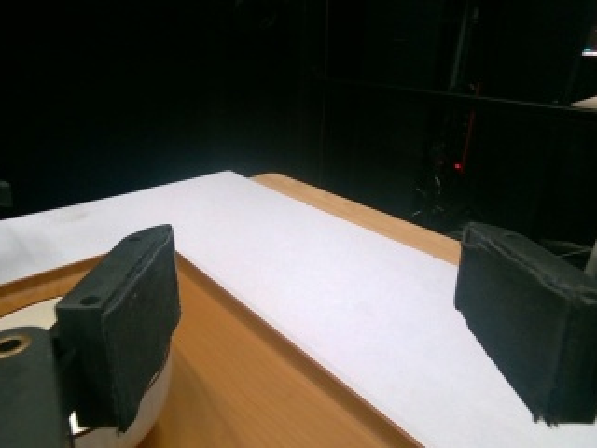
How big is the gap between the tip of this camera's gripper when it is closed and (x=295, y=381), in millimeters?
198

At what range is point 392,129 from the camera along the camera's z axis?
1594mm

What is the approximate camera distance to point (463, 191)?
2020 mm

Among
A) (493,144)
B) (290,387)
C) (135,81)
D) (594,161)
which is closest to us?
(290,387)

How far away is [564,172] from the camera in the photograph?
160.8 centimetres

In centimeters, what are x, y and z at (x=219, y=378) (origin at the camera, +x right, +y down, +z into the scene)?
(-5.6, 10.8, 28.2)

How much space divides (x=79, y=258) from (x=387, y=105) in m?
1.370

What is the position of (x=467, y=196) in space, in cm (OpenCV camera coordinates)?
(82.3, -13.2, 201.8)

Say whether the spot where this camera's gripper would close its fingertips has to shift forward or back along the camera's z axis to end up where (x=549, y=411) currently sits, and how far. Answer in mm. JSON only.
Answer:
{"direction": "back", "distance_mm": 40}

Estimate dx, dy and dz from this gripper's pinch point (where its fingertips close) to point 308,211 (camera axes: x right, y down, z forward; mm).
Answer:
(10, -23, 451)

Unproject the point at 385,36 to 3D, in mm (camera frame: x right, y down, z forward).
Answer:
(305, -664, 1445)

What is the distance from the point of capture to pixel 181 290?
1.232 feet

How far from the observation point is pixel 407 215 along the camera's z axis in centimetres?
170.8

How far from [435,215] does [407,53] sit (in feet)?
2.674

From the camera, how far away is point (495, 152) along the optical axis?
5.825ft

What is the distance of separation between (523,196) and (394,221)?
1320 millimetres

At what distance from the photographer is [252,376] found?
11.20 inches

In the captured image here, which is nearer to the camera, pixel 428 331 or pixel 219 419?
pixel 219 419

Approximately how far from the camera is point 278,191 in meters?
0.680

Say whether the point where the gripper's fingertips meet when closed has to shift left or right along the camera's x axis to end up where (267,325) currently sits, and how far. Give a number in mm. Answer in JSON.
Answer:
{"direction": "left", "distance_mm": 28}

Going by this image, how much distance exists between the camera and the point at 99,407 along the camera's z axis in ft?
0.214

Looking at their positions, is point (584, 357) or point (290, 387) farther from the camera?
point (290, 387)

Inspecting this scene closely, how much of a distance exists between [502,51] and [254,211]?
1.522 m

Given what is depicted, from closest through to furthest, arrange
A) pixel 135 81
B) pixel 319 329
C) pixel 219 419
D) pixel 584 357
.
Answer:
pixel 584 357 → pixel 219 419 → pixel 319 329 → pixel 135 81

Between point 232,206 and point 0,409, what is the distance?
0.529 metres

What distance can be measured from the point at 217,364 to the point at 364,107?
145.5 cm

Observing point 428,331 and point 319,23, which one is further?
point 319,23
